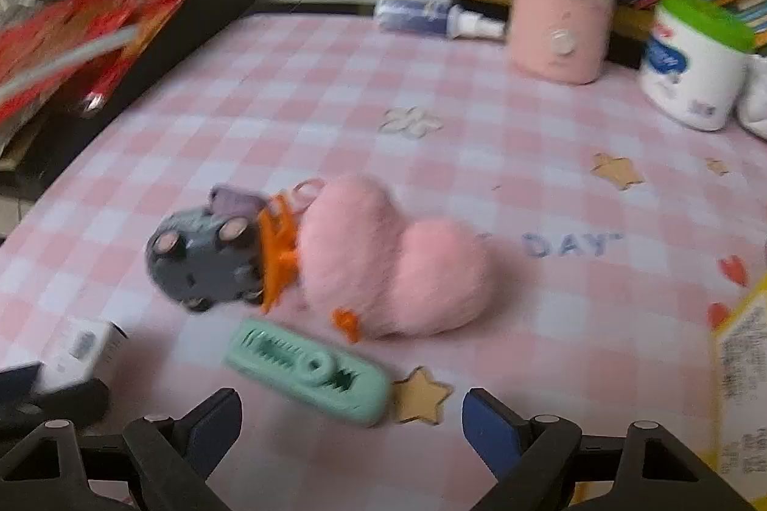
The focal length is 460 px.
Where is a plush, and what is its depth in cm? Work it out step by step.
Pixel: (381, 272)
Endpoints: (299, 227), (476, 316)
Apparent size = sqrt((476 - 299)^2 + (316 - 227)^2) = 198 px
Actual size: about 7.8 cm
Distance from the camera = focal length * actual size / apparent size = 460 * 7.8 / 198 = 18.1 cm
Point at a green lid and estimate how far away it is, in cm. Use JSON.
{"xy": [695, 19], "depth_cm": 22.5}
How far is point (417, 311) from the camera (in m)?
0.17
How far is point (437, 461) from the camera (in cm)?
16.8
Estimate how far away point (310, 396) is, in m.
0.17
